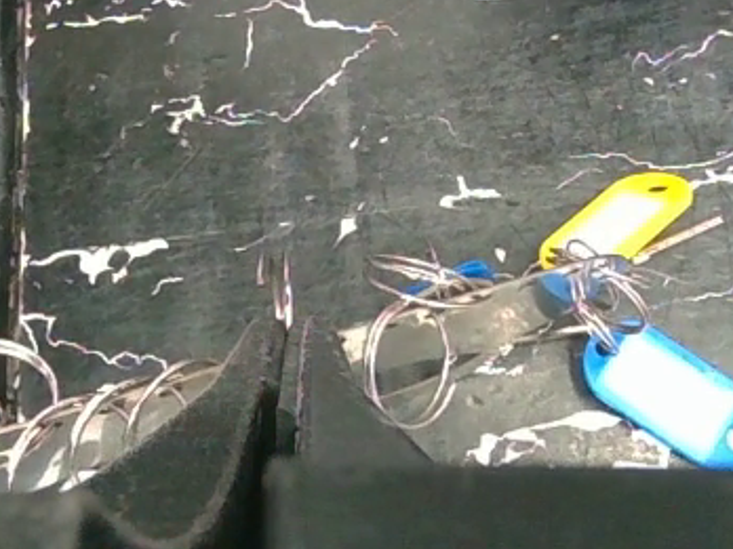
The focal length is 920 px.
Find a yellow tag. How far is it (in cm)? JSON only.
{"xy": [613, 217], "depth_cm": 24.3}
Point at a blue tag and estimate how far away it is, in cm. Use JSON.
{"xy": [675, 392], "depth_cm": 22.1}
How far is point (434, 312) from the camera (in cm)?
24.1
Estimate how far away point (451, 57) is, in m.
0.268
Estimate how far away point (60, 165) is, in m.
0.277
